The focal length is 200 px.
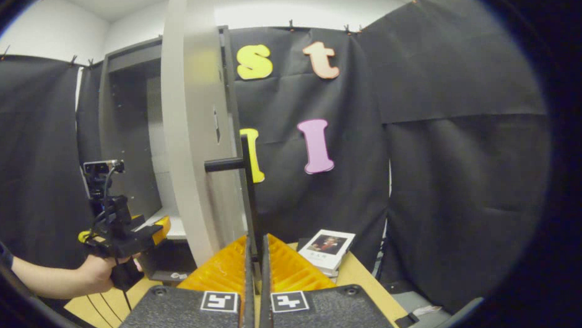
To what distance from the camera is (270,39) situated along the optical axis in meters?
0.985

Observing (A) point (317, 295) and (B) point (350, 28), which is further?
(B) point (350, 28)

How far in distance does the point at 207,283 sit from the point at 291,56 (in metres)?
1.228

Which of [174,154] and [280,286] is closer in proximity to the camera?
[280,286]

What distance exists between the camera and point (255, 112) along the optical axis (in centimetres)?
98.6

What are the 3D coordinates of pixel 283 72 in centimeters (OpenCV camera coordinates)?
(-2.4, -58.5, 101.5)

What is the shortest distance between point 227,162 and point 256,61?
3.455 ft

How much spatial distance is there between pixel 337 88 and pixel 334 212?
2.549ft

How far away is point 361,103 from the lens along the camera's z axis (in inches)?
42.43

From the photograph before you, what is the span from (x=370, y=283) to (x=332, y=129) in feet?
2.771

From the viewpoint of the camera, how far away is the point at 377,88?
107.1cm

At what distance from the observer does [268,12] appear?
0.978 metres

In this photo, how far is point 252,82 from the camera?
3.188 feet

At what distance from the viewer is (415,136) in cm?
93.2

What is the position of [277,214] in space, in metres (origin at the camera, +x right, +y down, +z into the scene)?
(-0.063, 0.283, 0.959)

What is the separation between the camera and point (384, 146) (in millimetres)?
1091

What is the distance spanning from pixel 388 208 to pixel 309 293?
1.223 m

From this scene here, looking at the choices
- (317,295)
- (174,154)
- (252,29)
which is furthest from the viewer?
(252,29)

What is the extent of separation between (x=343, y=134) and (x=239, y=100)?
0.596 m

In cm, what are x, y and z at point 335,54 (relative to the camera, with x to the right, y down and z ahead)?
(31.5, -77.5, 106.4)

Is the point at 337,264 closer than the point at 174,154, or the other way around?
the point at 174,154

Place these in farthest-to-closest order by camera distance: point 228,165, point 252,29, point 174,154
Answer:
point 252,29
point 228,165
point 174,154

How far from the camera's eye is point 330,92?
3.448 ft
